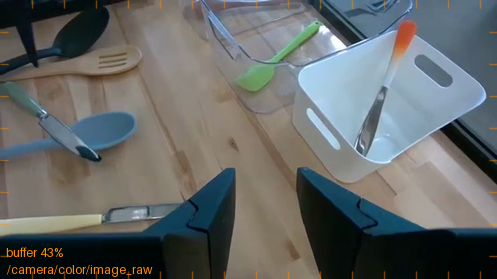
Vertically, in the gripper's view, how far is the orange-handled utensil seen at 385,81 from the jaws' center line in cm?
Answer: 0.9 cm up
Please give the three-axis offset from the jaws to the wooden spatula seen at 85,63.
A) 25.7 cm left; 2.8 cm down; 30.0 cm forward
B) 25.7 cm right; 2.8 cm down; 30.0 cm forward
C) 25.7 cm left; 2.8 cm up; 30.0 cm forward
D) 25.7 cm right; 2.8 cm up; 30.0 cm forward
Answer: C
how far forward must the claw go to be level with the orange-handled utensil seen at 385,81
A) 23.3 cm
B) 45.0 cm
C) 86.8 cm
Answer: A
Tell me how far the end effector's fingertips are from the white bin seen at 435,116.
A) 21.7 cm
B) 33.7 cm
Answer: B
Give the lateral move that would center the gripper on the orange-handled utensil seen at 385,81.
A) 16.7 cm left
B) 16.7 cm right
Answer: B
